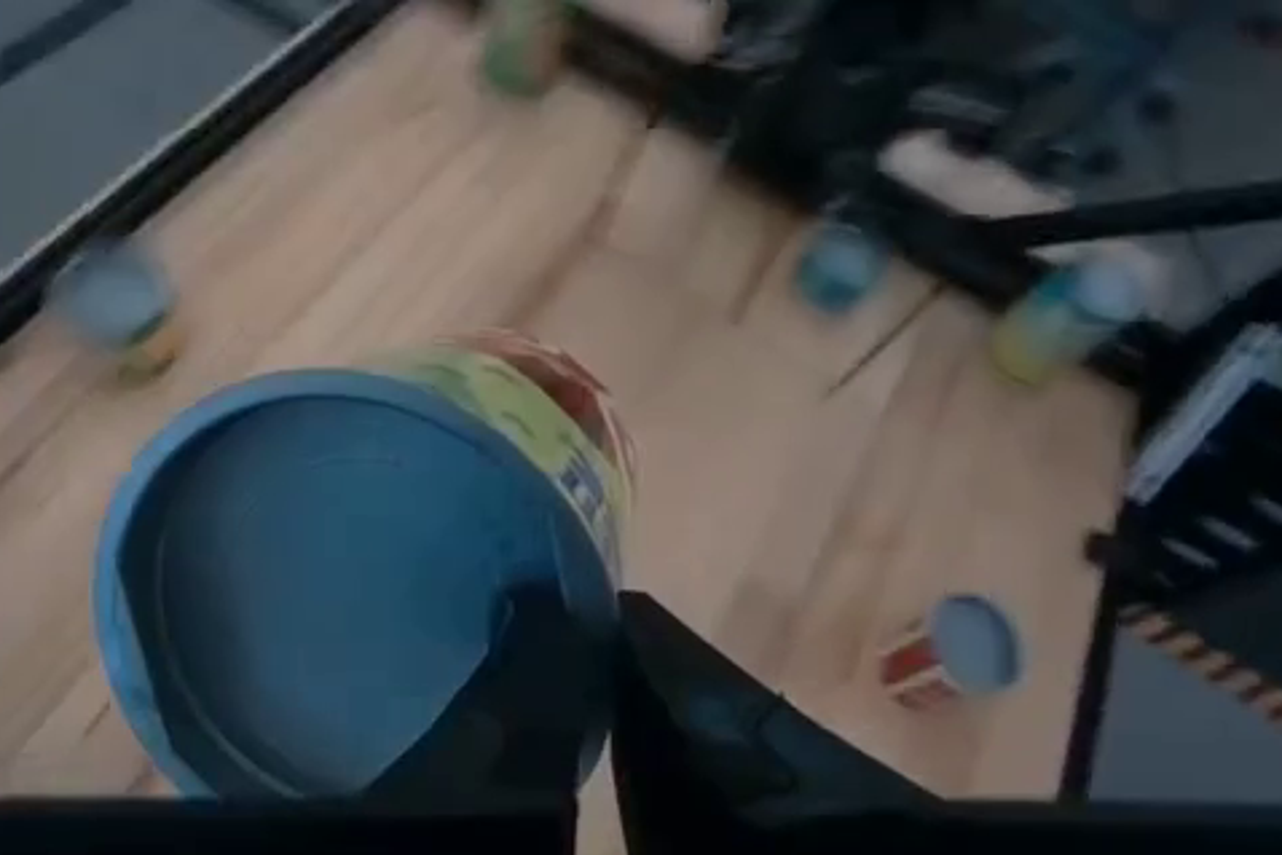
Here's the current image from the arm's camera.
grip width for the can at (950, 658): 5.7 centimetres.
